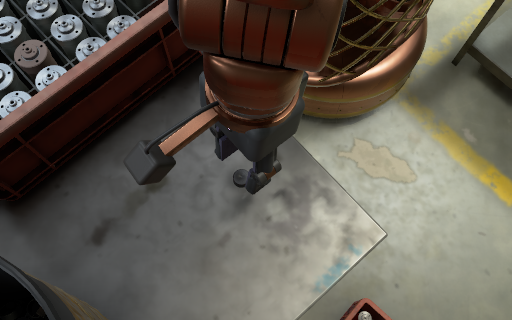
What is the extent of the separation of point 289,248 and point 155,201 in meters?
0.154

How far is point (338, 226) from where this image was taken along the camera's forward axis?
0.498 metres

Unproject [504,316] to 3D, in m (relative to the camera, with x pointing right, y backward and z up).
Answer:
(0.666, -1.242, -0.419)

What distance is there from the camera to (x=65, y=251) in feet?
1.601

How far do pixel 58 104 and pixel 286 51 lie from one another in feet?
0.950

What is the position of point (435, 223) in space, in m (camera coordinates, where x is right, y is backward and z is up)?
(0.516, -1.333, -0.183)

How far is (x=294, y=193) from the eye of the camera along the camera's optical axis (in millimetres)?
511

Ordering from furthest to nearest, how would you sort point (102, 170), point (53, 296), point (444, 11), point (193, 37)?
point (444, 11)
point (102, 170)
point (53, 296)
point (193, 37)

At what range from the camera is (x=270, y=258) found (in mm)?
485

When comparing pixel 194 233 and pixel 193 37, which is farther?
pixel 194 233

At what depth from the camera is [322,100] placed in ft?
4.349

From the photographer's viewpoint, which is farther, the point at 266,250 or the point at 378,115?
the point at 378,115

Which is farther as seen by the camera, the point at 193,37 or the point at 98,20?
the point at 98,20

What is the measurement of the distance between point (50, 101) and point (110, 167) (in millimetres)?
119

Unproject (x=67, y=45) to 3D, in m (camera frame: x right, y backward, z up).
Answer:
(-0.193, -0.476, 0.118)

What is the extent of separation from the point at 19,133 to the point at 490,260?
1.266m

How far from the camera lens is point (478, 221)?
4.382ft

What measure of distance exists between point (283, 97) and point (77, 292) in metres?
0.324

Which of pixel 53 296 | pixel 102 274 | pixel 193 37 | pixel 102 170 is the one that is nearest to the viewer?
pixel 193 37

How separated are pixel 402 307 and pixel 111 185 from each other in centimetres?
99.4

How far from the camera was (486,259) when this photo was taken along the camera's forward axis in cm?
129.7

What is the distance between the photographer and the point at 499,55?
1.429 meters

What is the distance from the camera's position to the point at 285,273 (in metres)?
0.480
